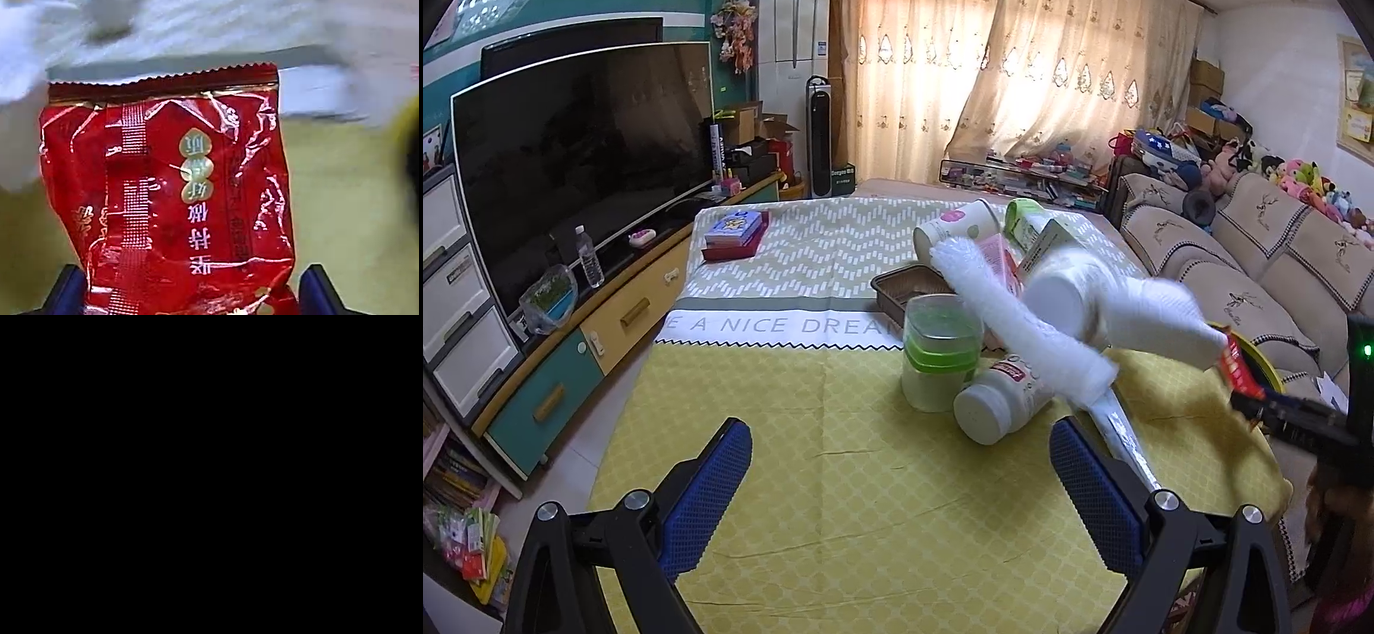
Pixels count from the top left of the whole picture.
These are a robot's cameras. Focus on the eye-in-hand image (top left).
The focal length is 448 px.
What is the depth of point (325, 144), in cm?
21.0
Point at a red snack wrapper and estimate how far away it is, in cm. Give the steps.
Location: (182, 213)
Edges: (74, 249), (292, 227)
Size in pixels = √((292 - 74)² + (249 - 227)²) = 219 px
Physical size ≈ 6.2 cm
Depth = focal length × physical size / size in pixels = 448 × 6.2 / 219 = 12.7 cm
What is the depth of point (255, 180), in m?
0.130
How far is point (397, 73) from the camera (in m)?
1.103
